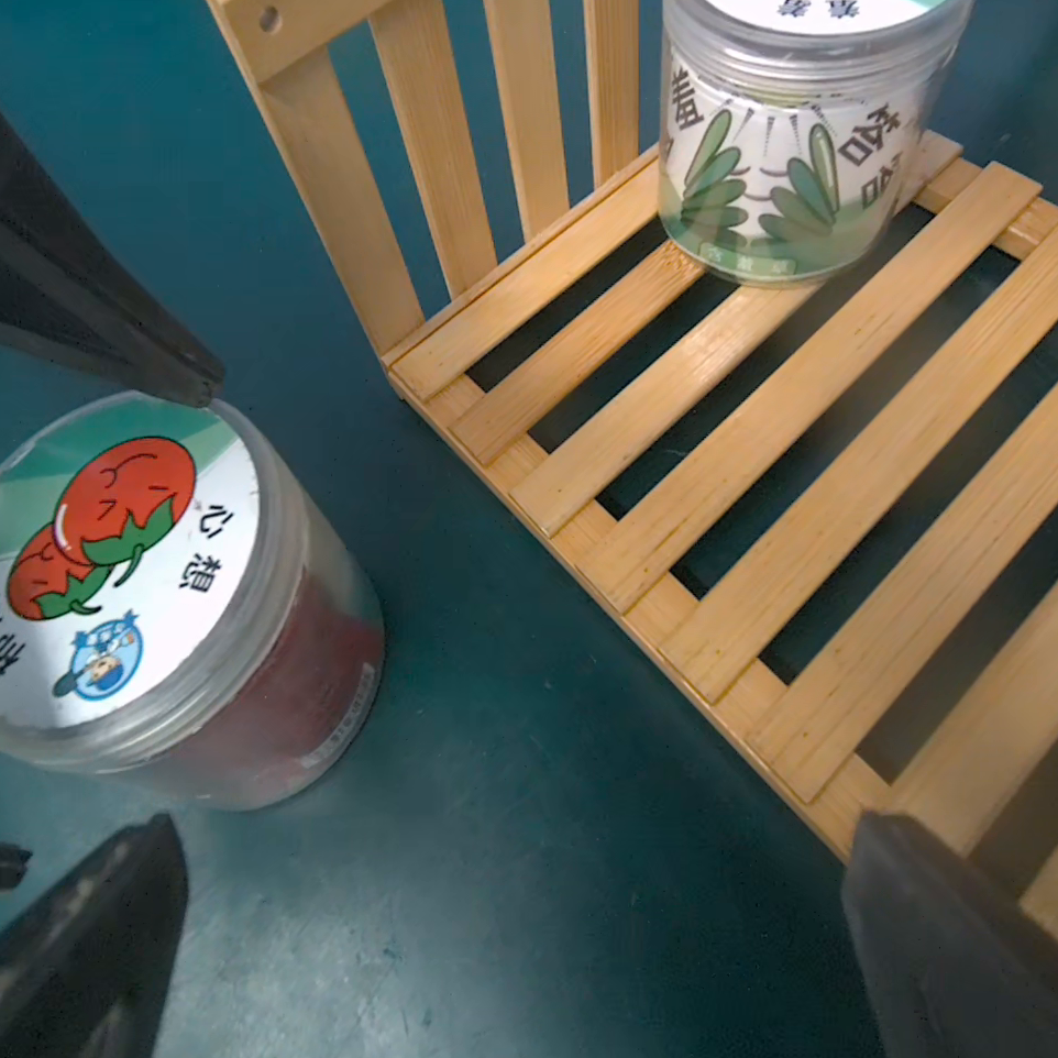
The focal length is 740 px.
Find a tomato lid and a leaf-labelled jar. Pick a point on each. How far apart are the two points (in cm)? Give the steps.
Tomato lid: at (107, 585), depth ≈ 16.1 cm
Leaf-labelled jar: at (809, 94), depth ≈ 20.4 cm
Gap across the image ≈ 20.8 cm
Depth gap = 20.4 - 16.1 = 4.3 cm
Straight-line distance = √(gap across the image² + depth gap²) = √(20.8² + 4.3²) = 21.2 cm
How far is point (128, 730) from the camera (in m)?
0.151
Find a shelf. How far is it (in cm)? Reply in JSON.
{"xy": [935, 469], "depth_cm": 23.7}
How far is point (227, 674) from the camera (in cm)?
16.0
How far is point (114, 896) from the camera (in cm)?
8.6
